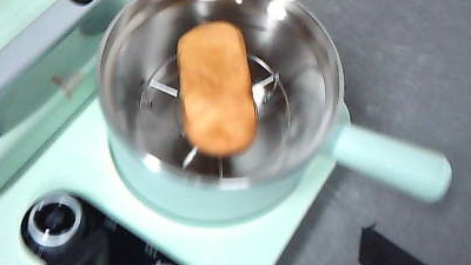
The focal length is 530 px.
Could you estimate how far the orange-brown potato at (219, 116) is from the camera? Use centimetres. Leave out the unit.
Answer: 32.7
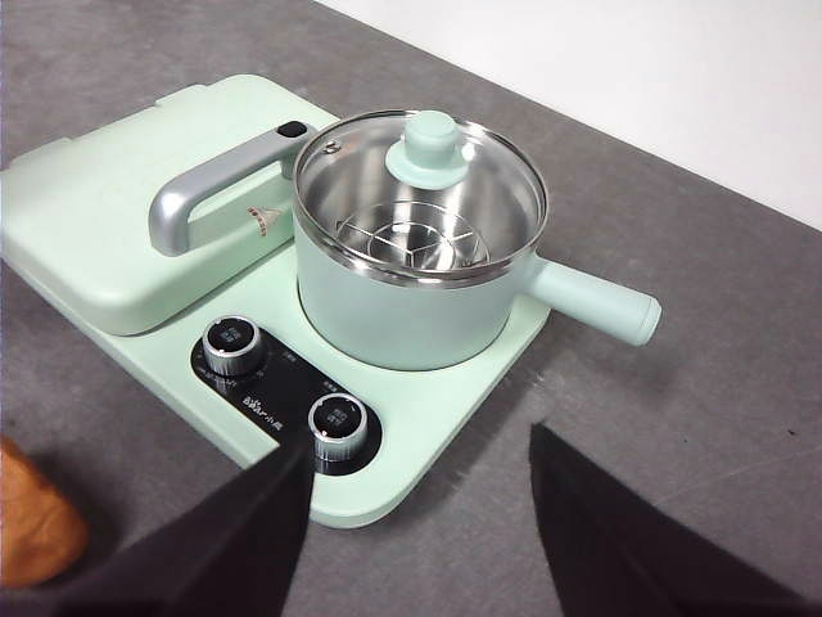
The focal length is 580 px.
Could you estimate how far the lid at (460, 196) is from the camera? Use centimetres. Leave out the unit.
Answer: 40.2
